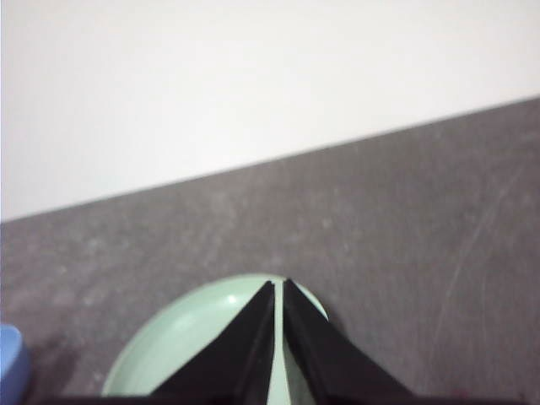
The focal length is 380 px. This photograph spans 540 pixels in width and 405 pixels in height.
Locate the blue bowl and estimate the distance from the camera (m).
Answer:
(11,363), 0.340 m

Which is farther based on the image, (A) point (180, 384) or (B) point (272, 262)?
(B) point (272, 262)

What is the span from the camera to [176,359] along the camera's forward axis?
1.185ft

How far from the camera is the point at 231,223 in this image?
0.579 metres

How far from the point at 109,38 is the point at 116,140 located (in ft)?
0.643

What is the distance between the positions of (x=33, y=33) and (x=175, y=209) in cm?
42.1

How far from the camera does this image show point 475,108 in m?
0.696

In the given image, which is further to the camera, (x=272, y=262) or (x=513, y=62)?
(x=513, y=62)

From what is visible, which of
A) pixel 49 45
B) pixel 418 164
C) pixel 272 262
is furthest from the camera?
pixel 49 45

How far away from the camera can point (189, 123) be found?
0.757 meters

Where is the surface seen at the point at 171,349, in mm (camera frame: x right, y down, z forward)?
(-102, 145, 372)

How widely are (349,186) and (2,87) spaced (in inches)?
27.95

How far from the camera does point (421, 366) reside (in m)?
0.286

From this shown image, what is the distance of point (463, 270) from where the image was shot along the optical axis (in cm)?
36.1

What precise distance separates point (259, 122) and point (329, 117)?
136 millimetres

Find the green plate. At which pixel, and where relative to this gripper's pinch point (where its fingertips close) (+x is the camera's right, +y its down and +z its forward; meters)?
[182, 341], offset (-0.094, 0.110, 0.256)

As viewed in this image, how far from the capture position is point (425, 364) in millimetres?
287

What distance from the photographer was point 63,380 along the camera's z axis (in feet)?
1.258

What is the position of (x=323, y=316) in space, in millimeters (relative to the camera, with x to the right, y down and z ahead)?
(12, 29, 95)
